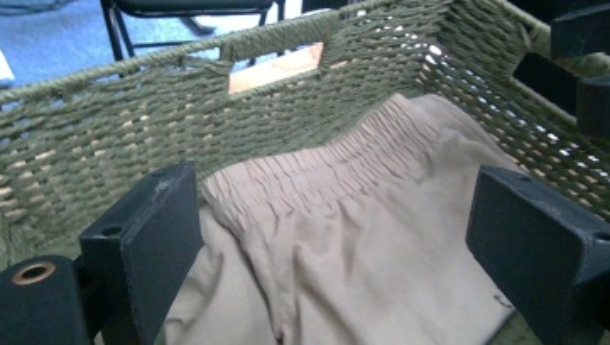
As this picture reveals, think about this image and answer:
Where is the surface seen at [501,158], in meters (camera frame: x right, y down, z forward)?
(0.149, -0.011, 0.280)

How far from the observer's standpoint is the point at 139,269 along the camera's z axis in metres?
0.067

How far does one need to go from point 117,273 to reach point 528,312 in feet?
0.273

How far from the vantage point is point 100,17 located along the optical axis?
1.495m

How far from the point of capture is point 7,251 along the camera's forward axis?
0.597ft

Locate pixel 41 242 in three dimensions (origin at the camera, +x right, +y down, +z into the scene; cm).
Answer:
(-16.9, 4.5, 23.1)

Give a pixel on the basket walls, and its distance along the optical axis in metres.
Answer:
[112,115], 0.201 metres

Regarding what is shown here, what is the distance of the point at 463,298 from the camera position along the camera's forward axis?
8.91 inches

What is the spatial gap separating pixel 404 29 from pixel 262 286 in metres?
0.243

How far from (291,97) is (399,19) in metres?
0.110

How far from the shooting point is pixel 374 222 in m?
0.242

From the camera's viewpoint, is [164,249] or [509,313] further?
[509,313]

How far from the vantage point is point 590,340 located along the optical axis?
0.071m

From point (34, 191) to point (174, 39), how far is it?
139.8 cm

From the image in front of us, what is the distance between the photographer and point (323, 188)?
0.246 meters

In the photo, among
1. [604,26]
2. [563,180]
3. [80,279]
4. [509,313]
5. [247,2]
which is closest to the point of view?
[80,279]

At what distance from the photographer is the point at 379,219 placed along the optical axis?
24.5 cm

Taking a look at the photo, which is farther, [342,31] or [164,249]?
[342,31]
